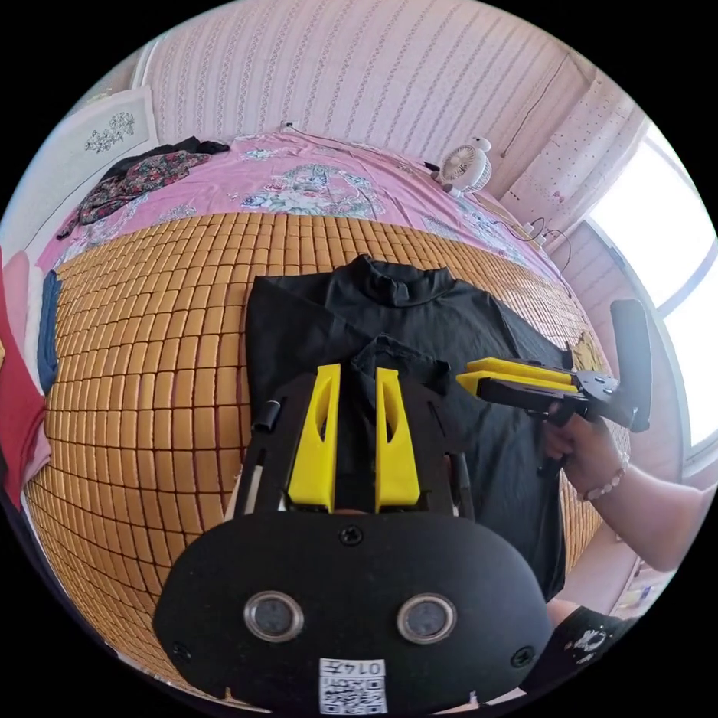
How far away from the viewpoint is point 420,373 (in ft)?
0.894

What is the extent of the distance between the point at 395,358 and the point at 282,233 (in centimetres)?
29.6

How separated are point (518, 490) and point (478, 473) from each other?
0.093m

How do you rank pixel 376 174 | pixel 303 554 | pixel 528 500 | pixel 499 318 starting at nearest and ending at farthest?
pixel 303 554 → pixel 528 500 → pixel 499 318 → pixel 376 174

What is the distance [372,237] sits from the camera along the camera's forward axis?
0.389 metres

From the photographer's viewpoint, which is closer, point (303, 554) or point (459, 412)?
point (303, 554)

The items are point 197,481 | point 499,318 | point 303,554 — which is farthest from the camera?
point 499,318

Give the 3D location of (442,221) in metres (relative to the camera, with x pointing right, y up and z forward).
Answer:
(0.249, 0.411, 0.541)

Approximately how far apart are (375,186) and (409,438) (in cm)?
73.5

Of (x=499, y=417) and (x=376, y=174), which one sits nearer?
(x=499, y=417)

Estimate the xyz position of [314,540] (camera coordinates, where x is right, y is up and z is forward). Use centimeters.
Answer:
(-1.1, -4.6, 4.2)

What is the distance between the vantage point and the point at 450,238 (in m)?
0.499

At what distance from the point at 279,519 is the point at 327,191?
631 millimetres

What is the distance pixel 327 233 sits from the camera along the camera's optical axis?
14.36 inches

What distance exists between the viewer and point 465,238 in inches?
21.03

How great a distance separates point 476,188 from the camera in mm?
696

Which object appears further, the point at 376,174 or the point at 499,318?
the point at 376,174

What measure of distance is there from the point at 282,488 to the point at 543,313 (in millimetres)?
742

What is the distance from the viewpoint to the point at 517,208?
4.160ft

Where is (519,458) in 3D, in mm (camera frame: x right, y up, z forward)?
(245, -150, 252)

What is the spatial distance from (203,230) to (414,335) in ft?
1.345

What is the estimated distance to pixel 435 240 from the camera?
46.0 centimetres

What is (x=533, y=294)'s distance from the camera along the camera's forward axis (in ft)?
1.741
